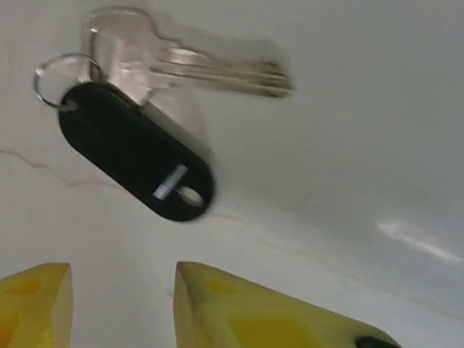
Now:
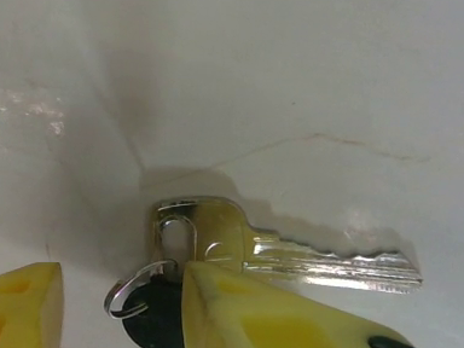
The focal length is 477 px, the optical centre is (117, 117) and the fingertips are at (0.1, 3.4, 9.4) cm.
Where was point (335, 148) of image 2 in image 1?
out of view
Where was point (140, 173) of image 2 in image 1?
out of view
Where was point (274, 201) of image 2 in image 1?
[177, 11]
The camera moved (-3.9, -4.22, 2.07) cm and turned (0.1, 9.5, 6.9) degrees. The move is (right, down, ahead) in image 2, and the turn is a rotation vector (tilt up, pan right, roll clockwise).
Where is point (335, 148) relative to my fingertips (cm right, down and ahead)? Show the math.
Same point in image 1: out of view, so can't triangulate
Estimated depth: about 8.8 cm
Right of the camera = (x - centre x) * depth / focal length = (335 - 117) * 8.8 / 477 = 4.0 cm
Down from the camera = (y - centre y) * depth / focal length = (148 - 117) * 8.8 / 477 = 0.6 cm
From the fingertips = (right, down, depth) - fingertips = (4.0, 0.6, 8.8) - (0.1, 3.4, 9.4) = (3.9, -2.8, -0.6) cm
Between the fingers? no
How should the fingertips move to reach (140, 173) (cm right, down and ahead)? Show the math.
Same point in image 1: out of view, so can't triangulate
Estimated depth: about 9.8 cm
Right of the camera = (x - centre x) * depth / focal length = (140 - 117) * 9.8 / 477 = 0.5 cm
Down from the camera = (y - centre y) * depth / focal length = (173 - 117) * 9.8 / 477 = 1.2 cm
From the fingertips = (right, down, depth) - fingertips = (0.5, 1.2, 9.8) - (0.1, 3.4, 9.4) = (0.4, -2.2, 0.4) cm
Between the fingers? maybe
